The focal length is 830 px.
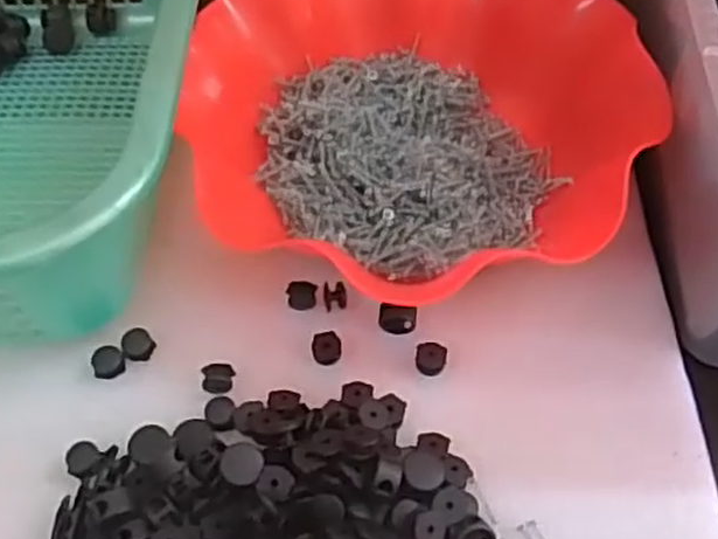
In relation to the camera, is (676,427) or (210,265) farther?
(210,265)

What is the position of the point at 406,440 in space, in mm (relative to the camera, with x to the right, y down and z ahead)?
(20, 69, 337)

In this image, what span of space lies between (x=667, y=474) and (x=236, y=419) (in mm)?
178

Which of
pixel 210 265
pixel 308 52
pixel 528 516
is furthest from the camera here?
pixel 308 52

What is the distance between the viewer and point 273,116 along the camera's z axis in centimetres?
41.8

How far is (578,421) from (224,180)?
7.56 inches

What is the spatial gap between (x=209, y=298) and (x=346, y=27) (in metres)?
0.174

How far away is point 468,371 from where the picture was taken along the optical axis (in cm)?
36.2

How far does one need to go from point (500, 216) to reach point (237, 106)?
0.149 meters

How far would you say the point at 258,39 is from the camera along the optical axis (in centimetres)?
43.9

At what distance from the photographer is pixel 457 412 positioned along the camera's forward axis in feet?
1.150

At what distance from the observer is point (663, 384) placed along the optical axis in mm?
357

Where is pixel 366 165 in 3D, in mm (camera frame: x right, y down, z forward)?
(4, -50, 397)

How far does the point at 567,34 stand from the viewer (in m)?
0.422

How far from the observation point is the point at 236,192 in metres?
0.384

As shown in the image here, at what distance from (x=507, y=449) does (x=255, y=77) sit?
0.232 meters

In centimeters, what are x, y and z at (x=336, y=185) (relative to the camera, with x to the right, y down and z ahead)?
(-1.0, -4.1, 39.8)

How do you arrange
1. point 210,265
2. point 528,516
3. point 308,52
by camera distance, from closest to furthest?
point 528,516 < point 210,265 < point 308,52

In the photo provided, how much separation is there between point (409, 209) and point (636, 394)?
131 millimetres

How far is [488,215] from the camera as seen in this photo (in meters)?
0.383

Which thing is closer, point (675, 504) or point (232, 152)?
point (675, 504)

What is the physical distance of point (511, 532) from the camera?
12.65 inches

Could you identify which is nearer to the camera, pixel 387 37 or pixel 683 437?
pixel 683 437
